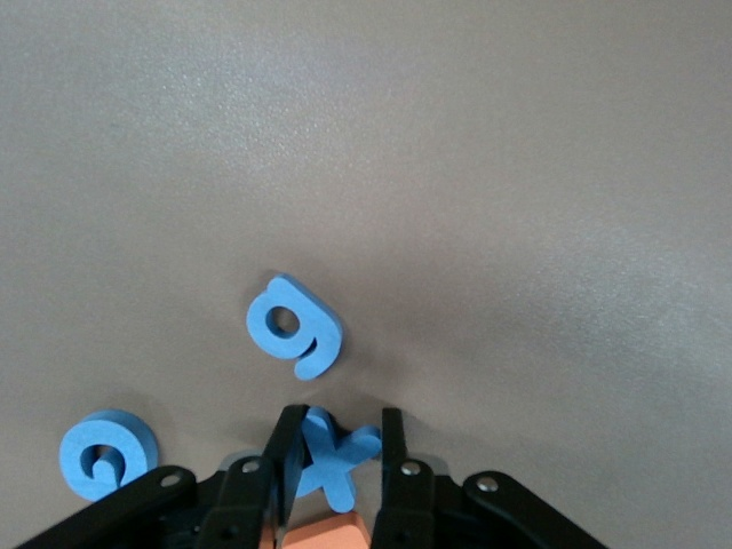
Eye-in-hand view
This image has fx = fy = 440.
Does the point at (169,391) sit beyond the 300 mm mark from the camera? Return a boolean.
false
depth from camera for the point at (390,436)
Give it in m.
The point at (390,436) lies at roughly 0.139 m from the camera.
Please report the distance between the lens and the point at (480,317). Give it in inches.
Seen from the camera, the point at (480,317) lies at a depth of 6.0 in.
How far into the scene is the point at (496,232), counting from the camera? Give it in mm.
The point at (496,232) has a depth from the camera of 147 mm.
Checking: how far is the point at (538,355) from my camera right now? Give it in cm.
The z-distance from the camera to the point at (538,355) is 15.3 cm.
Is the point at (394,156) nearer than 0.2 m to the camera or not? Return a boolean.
true
